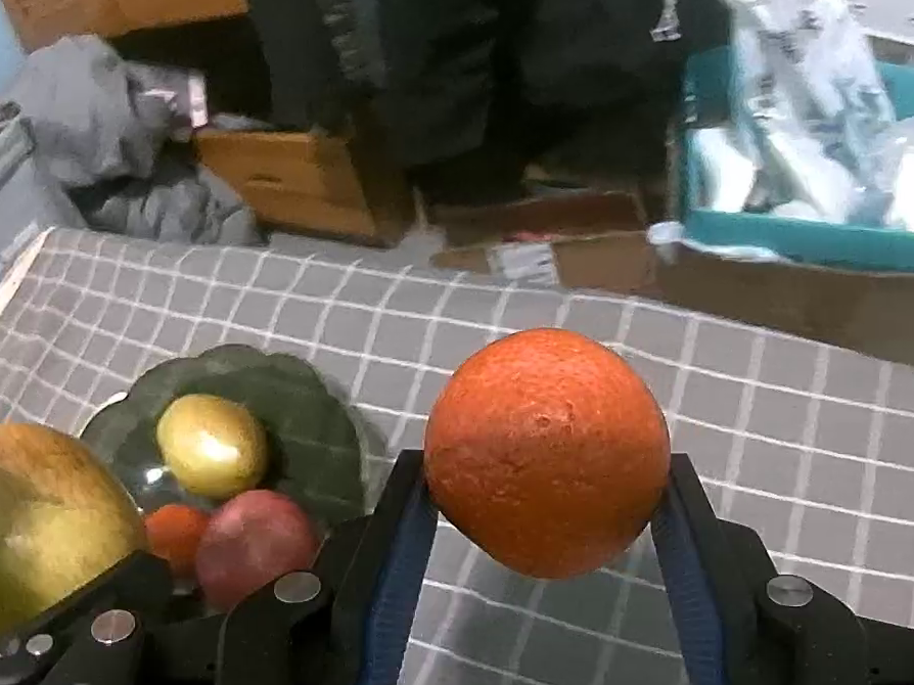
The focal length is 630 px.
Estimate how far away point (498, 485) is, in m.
0.096
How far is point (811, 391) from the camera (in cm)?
34.9
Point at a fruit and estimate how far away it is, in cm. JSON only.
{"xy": [548, 444], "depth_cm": 9.6}
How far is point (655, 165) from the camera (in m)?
0.852
